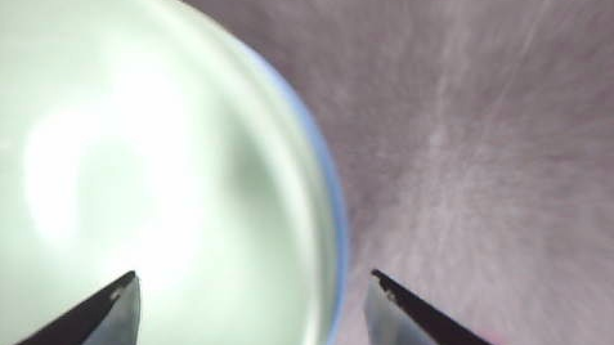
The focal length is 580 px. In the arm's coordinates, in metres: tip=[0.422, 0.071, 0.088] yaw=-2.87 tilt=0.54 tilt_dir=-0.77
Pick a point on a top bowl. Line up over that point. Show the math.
Top bowl: pixel (52, 130)
Where the gripper would land: (295, 272)
Offset right in the image ~ -0.090 m
Offset up in the image ~ 0.047 m
Image right, in the arm's axes = (cos(yaw), sin(yaw)) = (cos(-2.87), sin(-2.87)) = (-0.963, -0.268)
Image up, in the arm's axes = (-sin(yaw), cos(yaw)) = (0.268, -0.963)
Move = offset right * image right + offset up * image up = -0.090 * (-0.963, -0.268) + 0.047 * (0.268, -0.963) = (0.099, -0.021) m
Goal = tip + move = (0.422, 0.071) + (0.099, -0.021) = (0.521, 0.050) m
Length of the move = sqrt(0.099**2 + (-0.021)**2) = 0.101 m
Lined up to begin with (within 0.02 m)? 0.101 >= 0.02, so no
